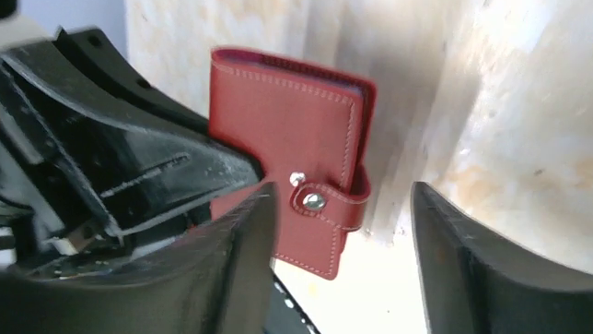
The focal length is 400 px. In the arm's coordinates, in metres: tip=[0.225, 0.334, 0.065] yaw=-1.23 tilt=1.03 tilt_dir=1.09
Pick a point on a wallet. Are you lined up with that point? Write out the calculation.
Wallet: at (289, 106)
Going straight down, the gripper lands at: (436, 164)
Error right in the image ≈ -0.036 m
Error up in the image ≈ 0.028 m
Image right, in the arm's axes = (cos(yaw), sin(yaw)) = (cos(-1.23), sin(-1.23)) = (0.334, -0.942)
Image up, in the arm's axes = (-sin(yaw), cos(yaw)) = (0.942, 0.334)
Move = error right * image right + error up * image up = -0.036 * (0.334, -0.942) + 0.028 * (0.942, 0.334) = (0.014, 0.043) m
Goal = tip + move = (0.225, 0.334) + (0.014, 0.043) = (0.239, 0.377) m
Length of the move = sqrt(0.014^2 + 0.043^2) = 0.045 m
Lined up (within 0.02 m)? 0.045 >= 0.02, so no
